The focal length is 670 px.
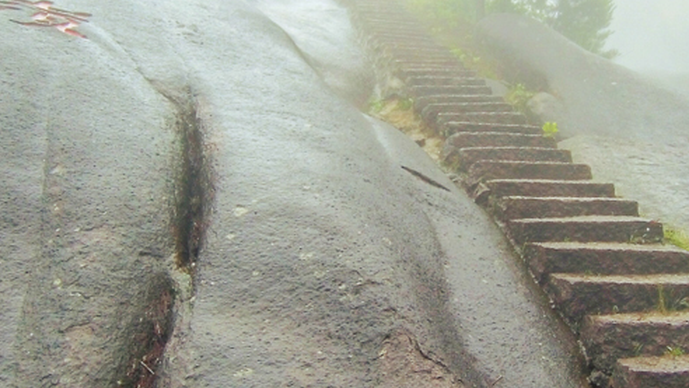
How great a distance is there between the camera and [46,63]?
15.0ft

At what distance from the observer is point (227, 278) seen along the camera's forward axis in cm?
327

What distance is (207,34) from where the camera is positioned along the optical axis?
621 centimetres

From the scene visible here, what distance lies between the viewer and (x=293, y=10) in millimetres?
10597

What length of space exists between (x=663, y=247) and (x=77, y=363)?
378 cm

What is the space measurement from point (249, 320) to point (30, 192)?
1.31 meters

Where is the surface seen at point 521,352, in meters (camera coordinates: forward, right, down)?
(3.77, 1.03, 0.91)

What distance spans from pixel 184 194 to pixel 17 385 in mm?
1486

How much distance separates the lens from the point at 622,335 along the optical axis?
3813mm

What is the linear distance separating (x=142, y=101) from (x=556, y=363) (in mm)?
3076

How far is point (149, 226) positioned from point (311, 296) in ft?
3.01

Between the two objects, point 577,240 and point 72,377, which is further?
point 577,240

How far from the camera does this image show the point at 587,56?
8920mm

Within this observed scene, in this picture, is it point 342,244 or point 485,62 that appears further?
point 485,62

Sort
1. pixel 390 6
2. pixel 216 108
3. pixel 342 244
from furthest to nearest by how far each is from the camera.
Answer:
pixel 390 6, pixel 216 108, pixel 342 244

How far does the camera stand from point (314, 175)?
4263mm

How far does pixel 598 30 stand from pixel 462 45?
3427 millimetres

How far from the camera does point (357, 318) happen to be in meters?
3.20

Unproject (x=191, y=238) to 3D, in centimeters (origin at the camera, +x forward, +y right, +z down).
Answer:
(360, -77, 23)

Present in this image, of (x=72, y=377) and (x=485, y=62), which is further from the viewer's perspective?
(x=485, y=62)

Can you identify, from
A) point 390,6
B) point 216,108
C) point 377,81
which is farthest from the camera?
point 390,6

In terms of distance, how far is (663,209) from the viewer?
551 cm

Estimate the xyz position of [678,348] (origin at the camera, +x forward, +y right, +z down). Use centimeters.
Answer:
(375, 198, 91)
